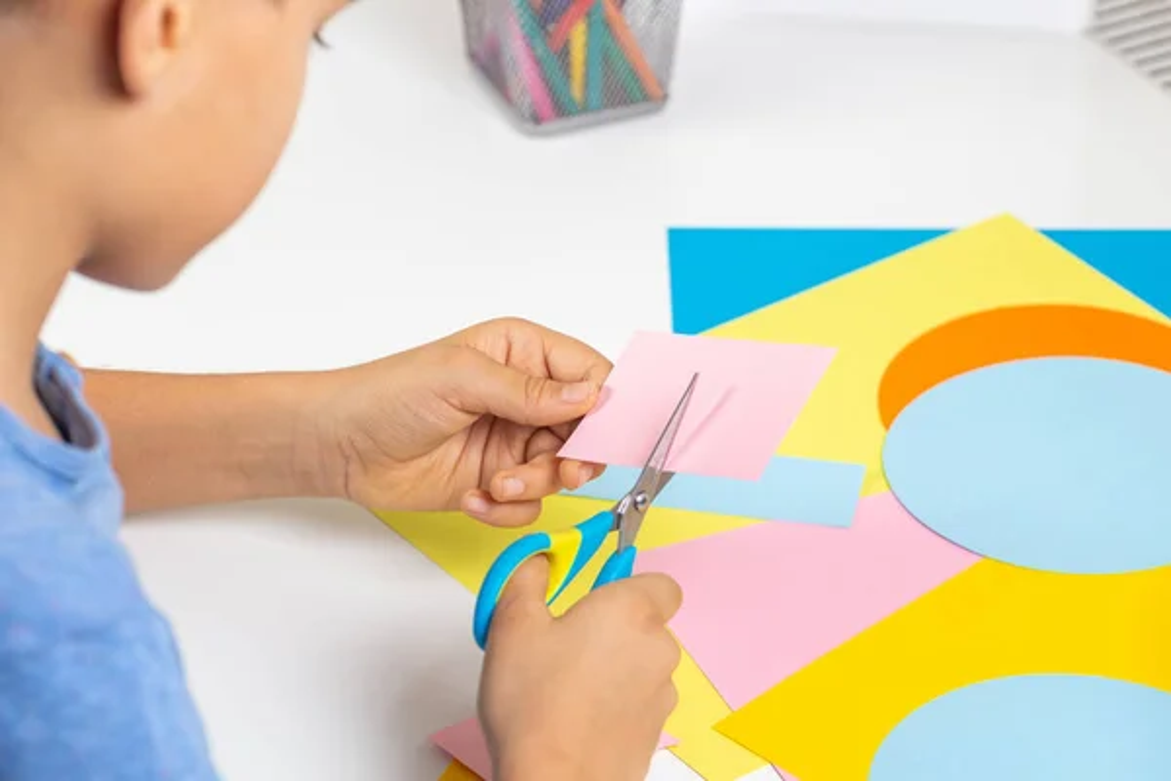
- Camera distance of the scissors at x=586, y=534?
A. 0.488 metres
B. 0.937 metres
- B
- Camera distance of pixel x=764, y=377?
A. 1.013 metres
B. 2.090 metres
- A
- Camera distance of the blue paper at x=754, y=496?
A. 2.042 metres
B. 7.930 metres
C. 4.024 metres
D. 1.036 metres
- D
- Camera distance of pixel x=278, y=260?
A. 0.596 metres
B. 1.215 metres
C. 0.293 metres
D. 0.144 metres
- B
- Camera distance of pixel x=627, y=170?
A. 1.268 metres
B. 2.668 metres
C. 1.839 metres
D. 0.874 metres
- A
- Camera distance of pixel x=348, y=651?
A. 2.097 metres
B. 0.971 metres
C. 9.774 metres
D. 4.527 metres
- B
